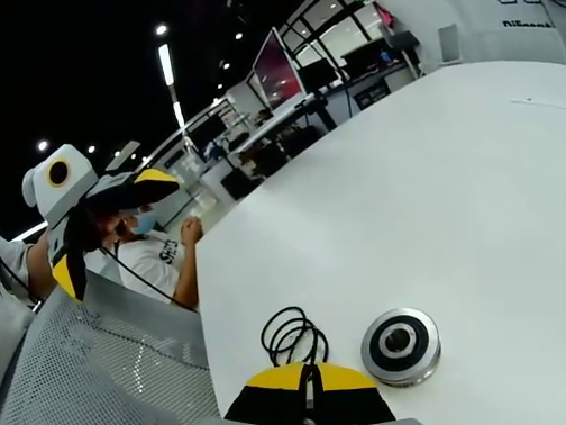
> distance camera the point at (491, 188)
147 millimeters
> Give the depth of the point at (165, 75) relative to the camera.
2595 millimeters
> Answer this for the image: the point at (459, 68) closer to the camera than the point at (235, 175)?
yes
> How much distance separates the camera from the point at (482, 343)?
75 millimeters
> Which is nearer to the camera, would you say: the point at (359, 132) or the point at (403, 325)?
the point at (403, 325)
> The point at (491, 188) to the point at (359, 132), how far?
369 millimeters
